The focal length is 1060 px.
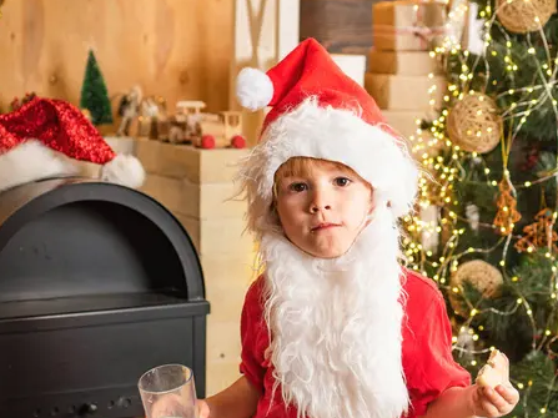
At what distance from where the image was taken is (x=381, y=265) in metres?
1.84

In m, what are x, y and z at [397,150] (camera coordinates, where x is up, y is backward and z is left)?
(0.11, -1.90, -0.21)

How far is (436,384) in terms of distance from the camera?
1.82 metres

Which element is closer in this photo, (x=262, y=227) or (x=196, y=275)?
(x=262, y=227)

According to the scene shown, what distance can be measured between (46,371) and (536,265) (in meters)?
1.33

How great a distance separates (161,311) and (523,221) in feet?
3.56

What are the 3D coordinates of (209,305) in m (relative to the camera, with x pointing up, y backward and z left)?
(-0.24, -2.66, 0.18)

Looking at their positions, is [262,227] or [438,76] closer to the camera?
[262,227]

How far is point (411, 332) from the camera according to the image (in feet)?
6.06

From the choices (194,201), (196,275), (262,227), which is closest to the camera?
(262,227)

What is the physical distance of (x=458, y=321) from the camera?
3.02 metres

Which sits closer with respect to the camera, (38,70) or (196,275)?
(196,275)

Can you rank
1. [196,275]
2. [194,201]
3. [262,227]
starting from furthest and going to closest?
[194,201] → [196,275] → [262,227]

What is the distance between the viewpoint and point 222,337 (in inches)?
128

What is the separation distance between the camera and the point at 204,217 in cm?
314

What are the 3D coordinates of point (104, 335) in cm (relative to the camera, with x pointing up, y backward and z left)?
(-30, -253, 42)

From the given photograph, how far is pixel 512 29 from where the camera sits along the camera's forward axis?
2835mm

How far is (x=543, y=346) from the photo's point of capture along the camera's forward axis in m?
3.00

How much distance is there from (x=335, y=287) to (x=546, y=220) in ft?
3.93

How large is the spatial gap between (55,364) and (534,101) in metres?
1.40

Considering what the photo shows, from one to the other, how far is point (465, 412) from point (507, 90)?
137 centimetres

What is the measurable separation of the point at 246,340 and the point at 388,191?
0.40 m

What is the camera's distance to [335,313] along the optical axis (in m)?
1.83
